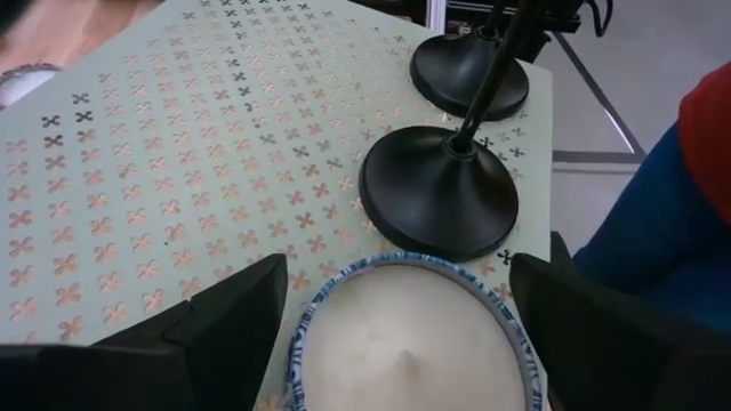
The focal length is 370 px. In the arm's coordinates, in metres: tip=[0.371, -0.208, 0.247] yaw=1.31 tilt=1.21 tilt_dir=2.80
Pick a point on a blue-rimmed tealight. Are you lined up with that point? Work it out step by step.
Blue-rimmed tealight: at (408, 344)
Going straight down, the gripper lands at: (400, 277)
Gap right in the image: about 0.004 m
Gap up in the image: about -0.018 m
Image right, in the arm's axes = (cos(yaw), sin(yaw)) = (cos(1.31), sin(1.31)) = (0.258, 0.966)
Image up, in the arm's axes = (-sin(yaw), cos(yaw)) = (-0.966, 0.258)
Move = gap right * image right + gap up * image up = 0.004 * (0.258, 0.966) + (-0.018) * (-0.966, 0.258) = (0.018, -0.001) m
New position = tip + move = (0.371, -0.208) + (0.018, -0.001) = (0.389, -0.209) m
Length of the move = sqrt(0.018^2 + (-0.001)^2) = 0.018 m
Lined up (within 0.02 m)? 0.018 < 0.02, so yes
